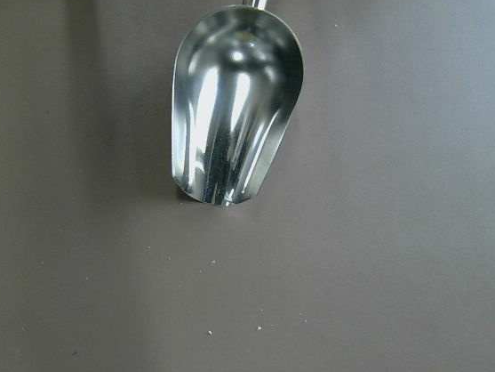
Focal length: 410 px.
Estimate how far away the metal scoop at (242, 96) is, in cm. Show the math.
Actual span ≈ 9.3 cm
Endpoints: (172, 93), (296, 100)
Span in the image = √((296 − 172)² + (100 − 93)²) = 124 px
Distance = focal length × actual span / span in the image = 410 × 9.3 / 124 = 30.8 cm
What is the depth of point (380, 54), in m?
0.357
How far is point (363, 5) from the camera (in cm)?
36.0
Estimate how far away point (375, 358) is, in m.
0.333
